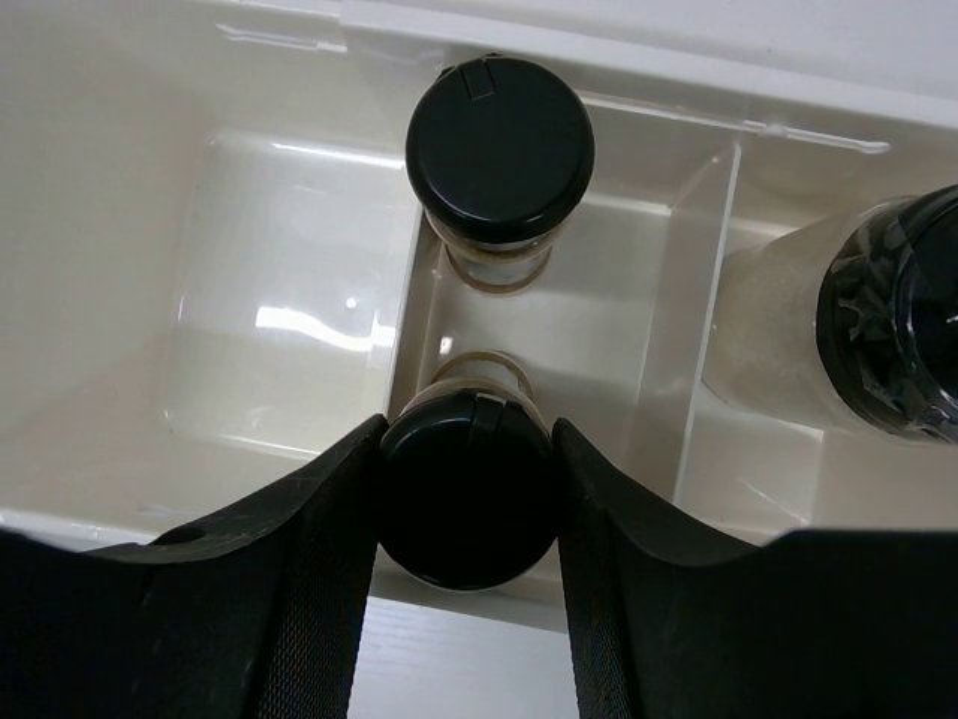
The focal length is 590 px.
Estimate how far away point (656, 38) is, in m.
0.23
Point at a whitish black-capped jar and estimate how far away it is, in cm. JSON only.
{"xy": [883, 315], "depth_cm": 12.1}
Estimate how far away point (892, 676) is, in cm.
3.0
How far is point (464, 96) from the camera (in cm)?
12.4
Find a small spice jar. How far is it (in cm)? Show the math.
Location: (469, 495)
Endpoints: (382, 471), (551, 471)
Size in the image = 551 - 382 = 169 px
Real size ≈ 3.3 cm
Distance = focal length × real size / size in the image = 590 × 3.3 / 169 = 11.5 cm
